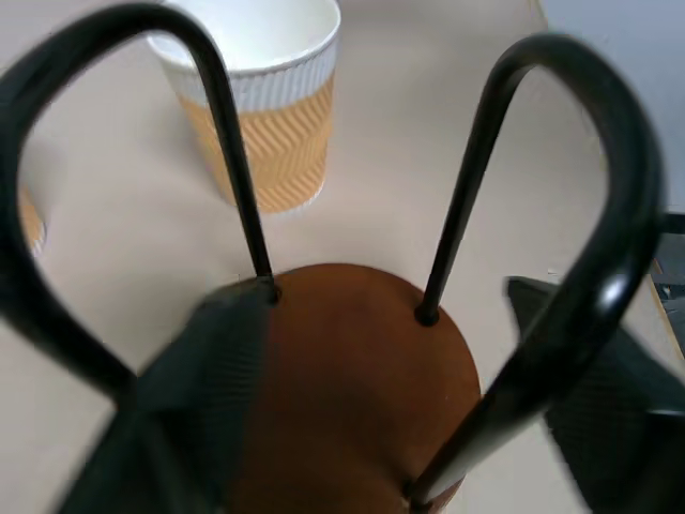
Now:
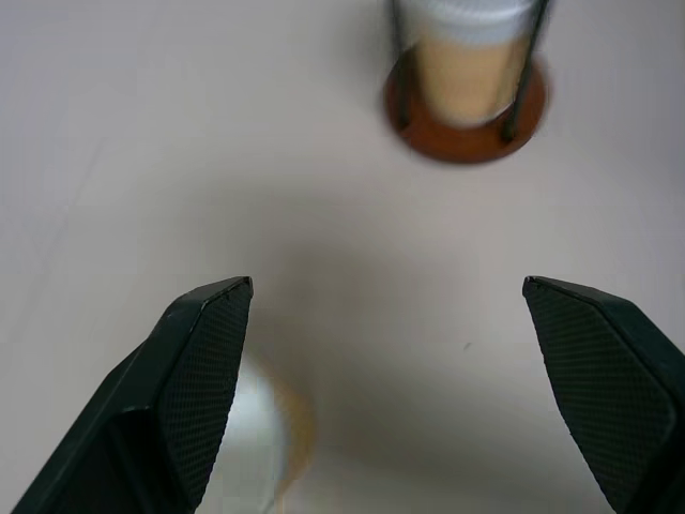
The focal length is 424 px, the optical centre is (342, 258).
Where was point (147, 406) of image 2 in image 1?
on the gripper
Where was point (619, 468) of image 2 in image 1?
on the gripper
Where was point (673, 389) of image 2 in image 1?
on the gripper
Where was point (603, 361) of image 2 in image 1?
on the gripper
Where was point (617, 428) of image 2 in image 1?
on the gripper
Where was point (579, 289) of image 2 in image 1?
on the gripper
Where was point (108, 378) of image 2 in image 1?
on the gripper
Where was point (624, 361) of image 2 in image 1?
on the gripper
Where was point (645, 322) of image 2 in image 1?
on the gripper
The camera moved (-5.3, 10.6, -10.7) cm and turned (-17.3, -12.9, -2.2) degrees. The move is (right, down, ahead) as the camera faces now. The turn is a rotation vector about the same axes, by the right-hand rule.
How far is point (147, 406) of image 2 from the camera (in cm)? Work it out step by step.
Same point in image 1: it moves with the camera, so can't triangulate
Depth by eye: about 5.7 cm
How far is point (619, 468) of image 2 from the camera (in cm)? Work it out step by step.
Same point in image 1: it moves with the camera, so can't triangulate
Depth by eye: about 6.9 cm
